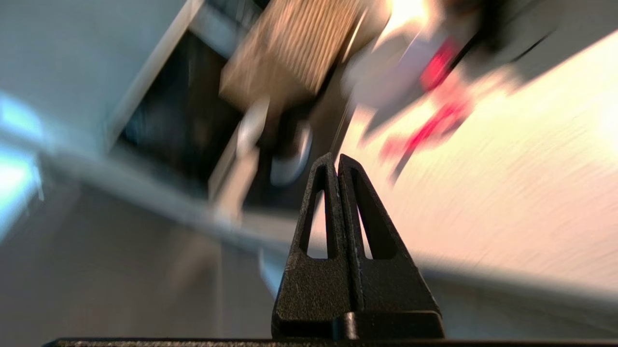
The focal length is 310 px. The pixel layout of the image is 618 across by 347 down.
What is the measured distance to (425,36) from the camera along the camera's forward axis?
423mm

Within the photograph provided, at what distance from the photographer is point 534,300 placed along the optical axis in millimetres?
234

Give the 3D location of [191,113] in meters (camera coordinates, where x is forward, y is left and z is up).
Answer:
(0.819, 0.310, 0.162)

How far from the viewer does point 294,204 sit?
55.1 centimetres

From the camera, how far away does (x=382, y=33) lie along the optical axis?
0.62 m

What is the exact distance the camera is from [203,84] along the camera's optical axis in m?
0.83

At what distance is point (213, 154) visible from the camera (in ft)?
2.79

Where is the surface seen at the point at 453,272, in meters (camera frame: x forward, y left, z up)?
(0.290, -0.135, -0.093)

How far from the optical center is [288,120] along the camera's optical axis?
2.388ft

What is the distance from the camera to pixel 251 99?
0.81 meters

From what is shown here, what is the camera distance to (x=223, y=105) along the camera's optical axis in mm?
865
